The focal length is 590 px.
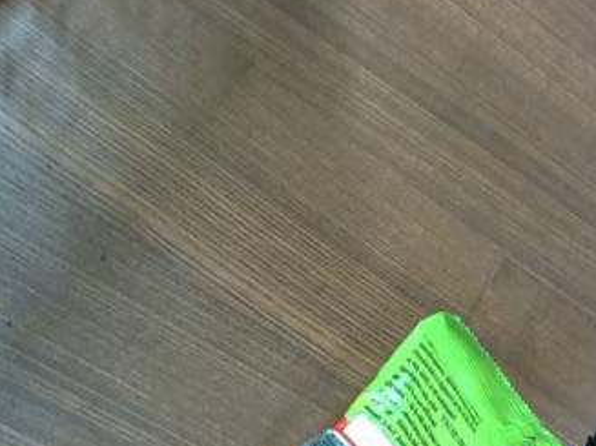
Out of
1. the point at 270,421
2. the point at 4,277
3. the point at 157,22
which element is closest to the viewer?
the point at 4,277

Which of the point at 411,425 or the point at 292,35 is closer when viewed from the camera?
the point at 411,425

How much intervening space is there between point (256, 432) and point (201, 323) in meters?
0.05

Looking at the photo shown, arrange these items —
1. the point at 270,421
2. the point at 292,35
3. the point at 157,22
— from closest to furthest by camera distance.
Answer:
the point at 270,421
the point at 157,22
the point at 292,35

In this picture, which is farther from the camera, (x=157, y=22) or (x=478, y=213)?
(x=478, y=213)

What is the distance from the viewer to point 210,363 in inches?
10.10

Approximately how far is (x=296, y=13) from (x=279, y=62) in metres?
0.03

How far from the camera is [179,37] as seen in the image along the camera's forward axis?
0.28 metres

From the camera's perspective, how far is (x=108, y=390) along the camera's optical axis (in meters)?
0.24

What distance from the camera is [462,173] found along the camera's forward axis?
31.6 cm

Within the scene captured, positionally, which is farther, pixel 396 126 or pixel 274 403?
pixel 396 126

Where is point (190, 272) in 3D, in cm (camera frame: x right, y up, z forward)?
(-4.8, -2.2, 26.2)

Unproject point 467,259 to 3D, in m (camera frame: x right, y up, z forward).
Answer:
(0.088, -0.019, 0.307)

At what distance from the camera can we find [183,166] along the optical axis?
27.0 centimetres

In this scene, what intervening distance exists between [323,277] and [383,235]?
3.9cm

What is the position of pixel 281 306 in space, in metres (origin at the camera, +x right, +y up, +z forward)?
(-0.008, -0.039, 0.272)

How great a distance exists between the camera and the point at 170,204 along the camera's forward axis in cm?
26.5

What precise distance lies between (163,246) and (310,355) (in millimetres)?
84

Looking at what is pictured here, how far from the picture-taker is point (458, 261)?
0.30 m

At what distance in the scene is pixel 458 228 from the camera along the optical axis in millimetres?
309

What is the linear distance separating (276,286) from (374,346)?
5.6cm

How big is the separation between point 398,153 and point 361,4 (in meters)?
0.08

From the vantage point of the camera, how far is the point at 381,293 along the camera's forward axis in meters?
0.29
